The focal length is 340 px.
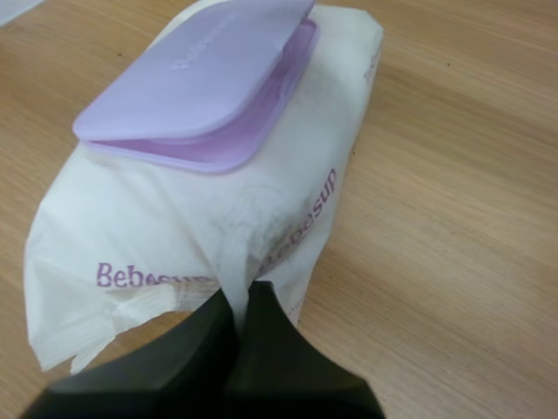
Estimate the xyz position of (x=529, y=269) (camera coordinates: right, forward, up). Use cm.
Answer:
(14.0, 19.2, -3.5)

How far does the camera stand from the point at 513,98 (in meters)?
0.254

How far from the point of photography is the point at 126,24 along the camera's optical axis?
0.996 feet

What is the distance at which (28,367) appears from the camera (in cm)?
16.9

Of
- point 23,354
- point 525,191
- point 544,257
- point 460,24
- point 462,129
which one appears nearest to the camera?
point 23,354

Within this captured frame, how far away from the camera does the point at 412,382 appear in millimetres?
166

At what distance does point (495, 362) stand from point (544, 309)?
4.3 cm

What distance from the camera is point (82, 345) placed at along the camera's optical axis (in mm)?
150

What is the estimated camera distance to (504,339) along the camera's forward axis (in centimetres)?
17.5

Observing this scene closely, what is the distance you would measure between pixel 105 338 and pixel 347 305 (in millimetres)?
118

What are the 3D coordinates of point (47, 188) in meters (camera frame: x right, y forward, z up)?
(-0.156, 0.220, 0.013)

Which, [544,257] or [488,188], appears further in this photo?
[488,188]

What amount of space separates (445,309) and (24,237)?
0.813ft

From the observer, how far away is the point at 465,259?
0.641ft

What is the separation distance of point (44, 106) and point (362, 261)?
0.852ft

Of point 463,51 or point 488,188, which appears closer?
point 488,188

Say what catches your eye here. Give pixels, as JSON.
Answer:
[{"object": "pack", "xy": [289, 200]}, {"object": "lid", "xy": [196, 78]}]

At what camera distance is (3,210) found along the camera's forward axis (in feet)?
0.698
